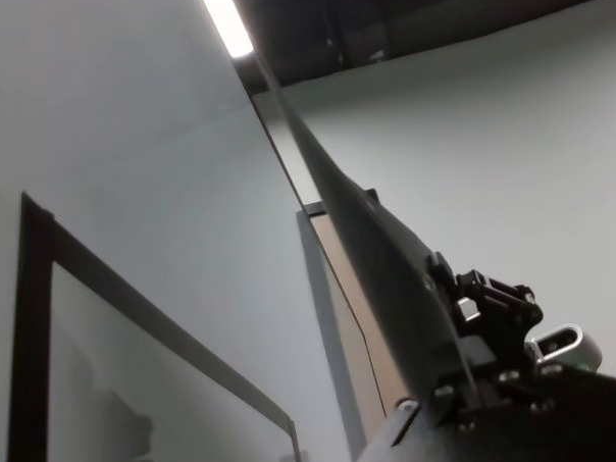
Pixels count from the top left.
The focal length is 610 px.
viewer distance to the poster at <175, 395>: 0.26 m
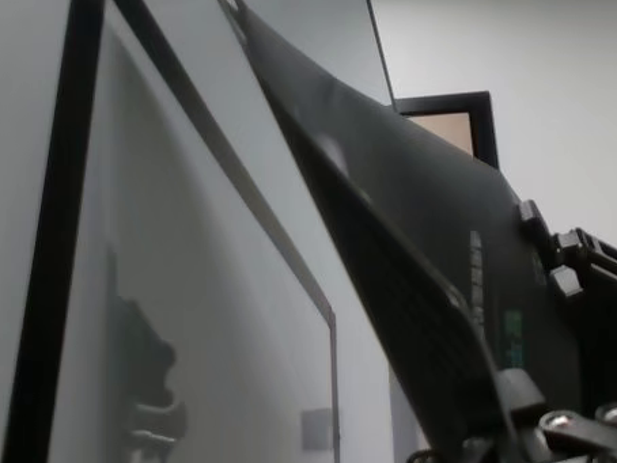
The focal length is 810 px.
viewer distance to point <515, 171>: 2.08 m
